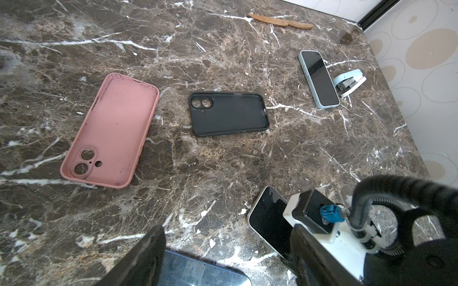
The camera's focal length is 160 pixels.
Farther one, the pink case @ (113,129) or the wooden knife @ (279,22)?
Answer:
wooden knife
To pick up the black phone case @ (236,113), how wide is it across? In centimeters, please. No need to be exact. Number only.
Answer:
8
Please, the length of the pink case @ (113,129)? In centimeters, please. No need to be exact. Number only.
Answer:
15
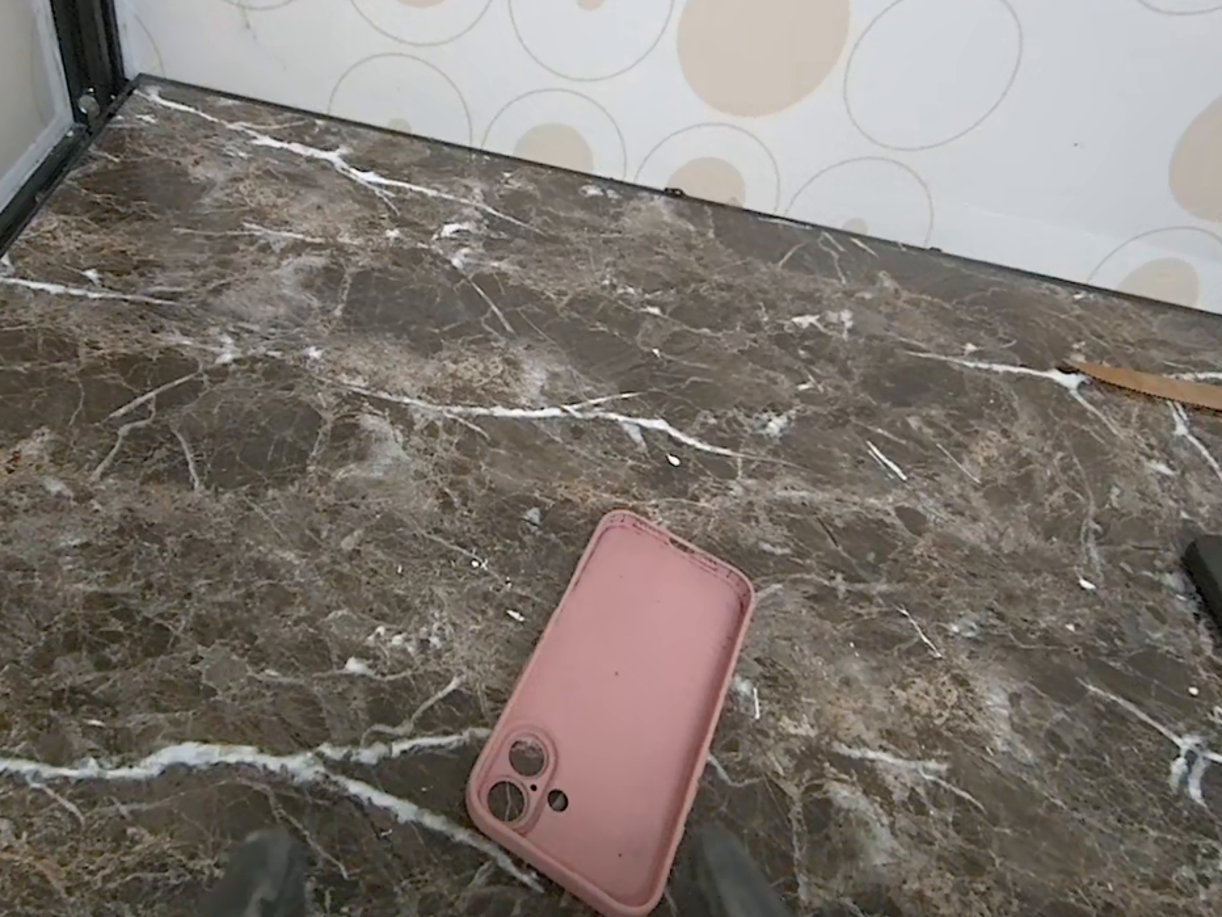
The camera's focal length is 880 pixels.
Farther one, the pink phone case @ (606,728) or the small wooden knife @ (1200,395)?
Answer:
small wooden knife
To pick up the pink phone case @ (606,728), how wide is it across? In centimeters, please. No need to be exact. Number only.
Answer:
8
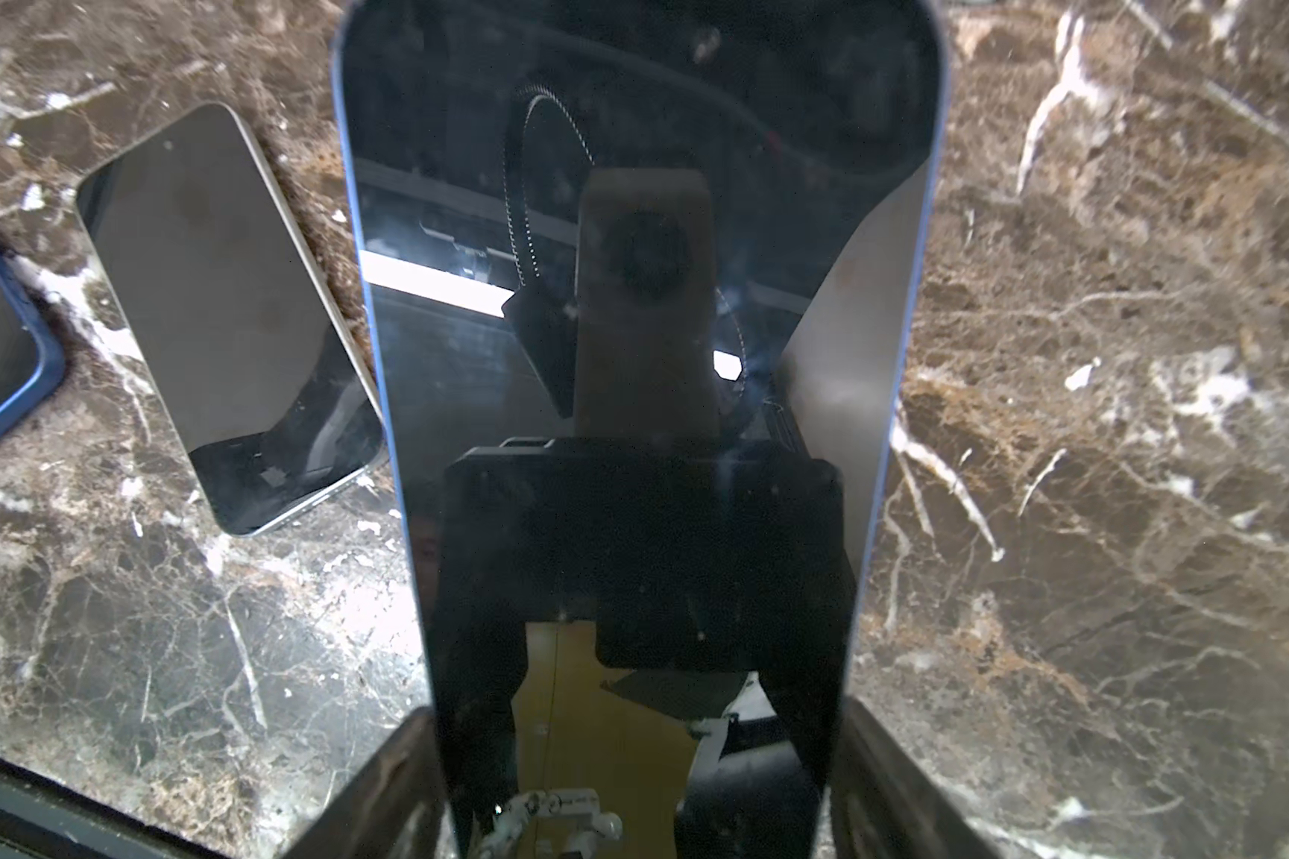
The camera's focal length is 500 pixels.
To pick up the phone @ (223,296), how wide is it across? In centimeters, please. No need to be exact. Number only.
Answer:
7
